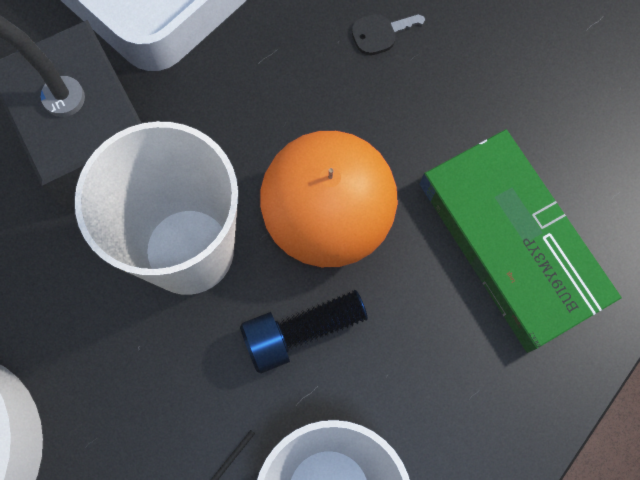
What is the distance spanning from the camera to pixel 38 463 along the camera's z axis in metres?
0.421

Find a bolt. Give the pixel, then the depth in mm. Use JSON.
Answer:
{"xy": [313, 323], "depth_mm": 428}

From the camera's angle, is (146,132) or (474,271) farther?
(474,271)

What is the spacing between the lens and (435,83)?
0.494 m

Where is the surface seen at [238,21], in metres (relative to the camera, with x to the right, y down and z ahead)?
(-0.055, -0.148, 0.505)

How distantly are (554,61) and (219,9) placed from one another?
0.226m

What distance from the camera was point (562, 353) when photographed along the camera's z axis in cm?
44.6

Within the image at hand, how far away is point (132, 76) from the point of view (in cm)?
49.2

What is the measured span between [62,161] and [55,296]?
0.285 ft

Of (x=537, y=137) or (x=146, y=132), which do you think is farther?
(x=537, y=137)

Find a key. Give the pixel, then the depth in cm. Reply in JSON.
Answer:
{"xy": [380, 32], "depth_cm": 50.0}

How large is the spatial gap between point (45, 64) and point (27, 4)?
140 millimetres

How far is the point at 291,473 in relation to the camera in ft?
1.357

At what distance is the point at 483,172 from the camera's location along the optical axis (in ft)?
1.490

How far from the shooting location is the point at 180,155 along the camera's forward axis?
39.7 centimetres

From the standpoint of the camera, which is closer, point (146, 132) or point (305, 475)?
point (146, 132)

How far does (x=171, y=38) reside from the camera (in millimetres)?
468

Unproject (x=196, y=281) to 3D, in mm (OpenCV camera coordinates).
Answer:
(-67, 22, 403)

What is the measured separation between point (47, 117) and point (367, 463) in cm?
26.3
